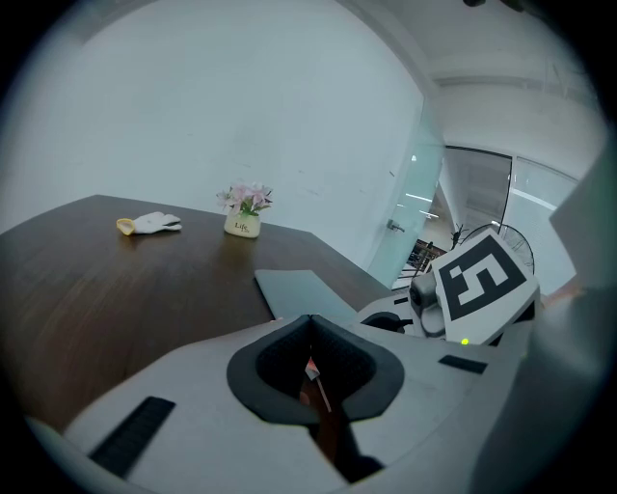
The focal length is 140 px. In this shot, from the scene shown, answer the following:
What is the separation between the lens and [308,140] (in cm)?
72.1

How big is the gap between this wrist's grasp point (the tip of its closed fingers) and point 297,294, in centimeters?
18.1

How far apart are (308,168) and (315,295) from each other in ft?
2.420

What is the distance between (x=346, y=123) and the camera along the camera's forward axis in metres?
0.780

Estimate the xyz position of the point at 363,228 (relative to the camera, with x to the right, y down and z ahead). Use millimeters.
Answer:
(441, -148, 1203)

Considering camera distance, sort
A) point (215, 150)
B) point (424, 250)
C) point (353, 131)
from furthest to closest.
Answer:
point (424, 250) → point (353, 131) → point (215, 150)

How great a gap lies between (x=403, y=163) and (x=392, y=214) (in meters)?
0.525

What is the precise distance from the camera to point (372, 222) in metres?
1.229

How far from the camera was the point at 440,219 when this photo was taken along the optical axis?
11.504 feet

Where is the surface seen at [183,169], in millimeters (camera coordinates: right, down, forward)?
(-585, -348, 492)

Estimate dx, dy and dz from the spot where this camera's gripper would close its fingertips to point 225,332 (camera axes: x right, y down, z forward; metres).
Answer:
(-0.125, 0.063, 0.052)

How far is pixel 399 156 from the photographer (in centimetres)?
112.6

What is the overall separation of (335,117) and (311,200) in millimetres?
559

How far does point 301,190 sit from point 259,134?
14.66 inches

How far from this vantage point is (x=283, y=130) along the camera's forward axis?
2.096 ft

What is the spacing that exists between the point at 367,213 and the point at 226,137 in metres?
1.099

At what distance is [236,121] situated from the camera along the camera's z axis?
20.36 inches

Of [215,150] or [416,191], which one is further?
[416,191]

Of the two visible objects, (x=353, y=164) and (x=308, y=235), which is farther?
(x=353, y=164)

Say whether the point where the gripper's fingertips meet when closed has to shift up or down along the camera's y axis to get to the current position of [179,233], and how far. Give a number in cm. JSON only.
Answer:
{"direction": "up", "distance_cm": 8.7}

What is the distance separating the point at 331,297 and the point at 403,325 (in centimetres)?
19.8

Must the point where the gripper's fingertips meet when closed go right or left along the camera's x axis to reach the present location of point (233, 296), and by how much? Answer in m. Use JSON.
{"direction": "left", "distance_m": 0.144}

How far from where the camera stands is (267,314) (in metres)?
0.222

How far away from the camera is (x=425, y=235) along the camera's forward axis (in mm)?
3799

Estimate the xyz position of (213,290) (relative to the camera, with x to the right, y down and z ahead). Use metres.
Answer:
(-0.172, 0.079, 0.221)

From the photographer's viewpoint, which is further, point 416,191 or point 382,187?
point 416,191

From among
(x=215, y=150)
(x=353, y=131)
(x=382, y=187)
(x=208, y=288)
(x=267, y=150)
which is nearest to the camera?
(x=208, y=288)
